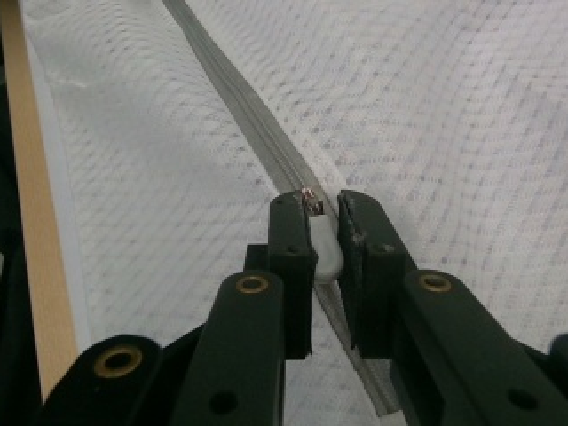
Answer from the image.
**Camera-to-spot at 119,245 range? Tell me briefly.**
That's 161mm.

**Tell me the distance between the camera and the spot at 497,201. Tell me briefly.**
Estimated at 128mm.

**please estimate depth for the spot at 524,36
Tell me briefly.**
151mm or so.

**is the camera less than 240mm away from the spot at 118,155
Return a boolean.**
True

**Would the spot at 291,261 be more than 39mm from the camera in this shot? Return a boolean.**
True

**Are the camera and the spot at 146,93 less than 280mm apart? Return a boolean.**
True

**Determine the distance from the spot at 119,245 to the spot at 291,261. Tell me briefly.**
My estimate is 109mm.

**Camera-to-spot at 462,322 range? Tell me briefly.**
It's about 60mm away.

